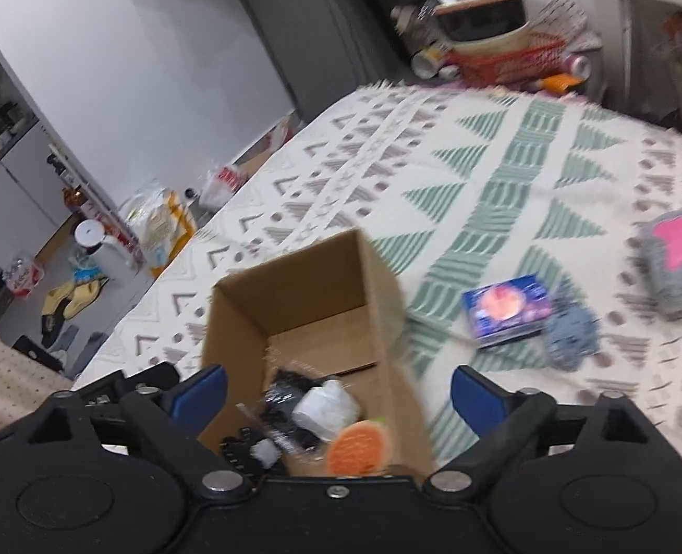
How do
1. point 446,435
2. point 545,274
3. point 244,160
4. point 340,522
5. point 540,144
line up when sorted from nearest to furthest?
point 340,522 < point 446,435 < point 545,274 < point 540,144 < point 244,160

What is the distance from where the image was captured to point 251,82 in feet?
4.85

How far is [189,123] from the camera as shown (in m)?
1.35

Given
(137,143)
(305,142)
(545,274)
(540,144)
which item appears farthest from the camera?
(137,143)

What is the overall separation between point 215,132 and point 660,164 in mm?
1493

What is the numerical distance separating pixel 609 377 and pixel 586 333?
0.04 meters

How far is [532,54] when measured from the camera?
1.653ft

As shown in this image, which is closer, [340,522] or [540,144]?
[340,522]

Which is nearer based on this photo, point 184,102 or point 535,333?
point 535,333

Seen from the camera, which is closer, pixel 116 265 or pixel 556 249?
pixel 556 249

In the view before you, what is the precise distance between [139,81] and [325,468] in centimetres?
140.3

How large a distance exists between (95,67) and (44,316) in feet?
3.74

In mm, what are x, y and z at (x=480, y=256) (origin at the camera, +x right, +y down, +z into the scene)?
(136, -20, 361)

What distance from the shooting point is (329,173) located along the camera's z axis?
55.4 centimetres

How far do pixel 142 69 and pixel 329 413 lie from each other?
54.86 inches

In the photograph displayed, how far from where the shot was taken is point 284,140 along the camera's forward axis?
1503mm

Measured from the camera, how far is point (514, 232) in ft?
1.21

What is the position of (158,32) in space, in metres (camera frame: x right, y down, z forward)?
(-0.667, -0.899, 1.107)

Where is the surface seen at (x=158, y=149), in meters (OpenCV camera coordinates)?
(-0.682, -0.477, 1.293)

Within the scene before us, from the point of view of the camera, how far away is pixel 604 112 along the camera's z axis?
0.42 meters

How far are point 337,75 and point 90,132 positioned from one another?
3.105 ft

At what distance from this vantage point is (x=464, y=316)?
0.33 meters

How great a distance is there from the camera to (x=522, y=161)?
1.393ft
